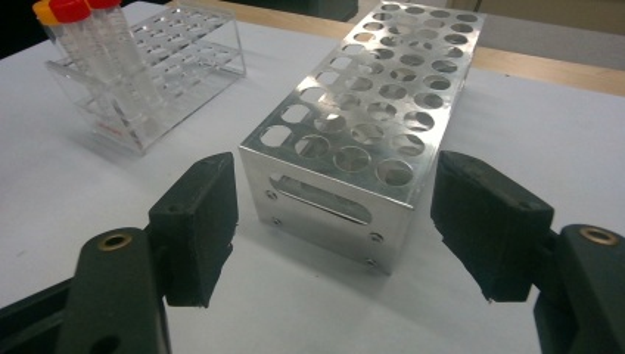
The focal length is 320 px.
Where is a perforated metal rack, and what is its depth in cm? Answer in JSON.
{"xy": [339, 151], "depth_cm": 17.8}
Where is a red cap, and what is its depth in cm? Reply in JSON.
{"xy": [70, 15], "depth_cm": 20.8}
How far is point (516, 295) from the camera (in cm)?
7.6
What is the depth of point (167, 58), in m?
0.278
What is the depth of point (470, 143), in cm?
28.3
